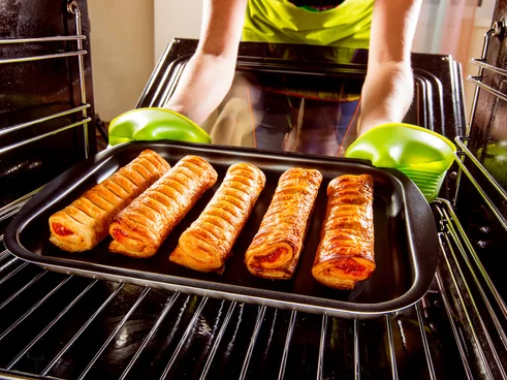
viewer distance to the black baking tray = 536 mm
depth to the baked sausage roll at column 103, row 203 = 590 mm
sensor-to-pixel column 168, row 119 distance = 736 mm
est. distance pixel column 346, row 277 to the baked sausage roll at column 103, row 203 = 225 mm
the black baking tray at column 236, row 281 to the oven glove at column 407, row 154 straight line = 228 mm
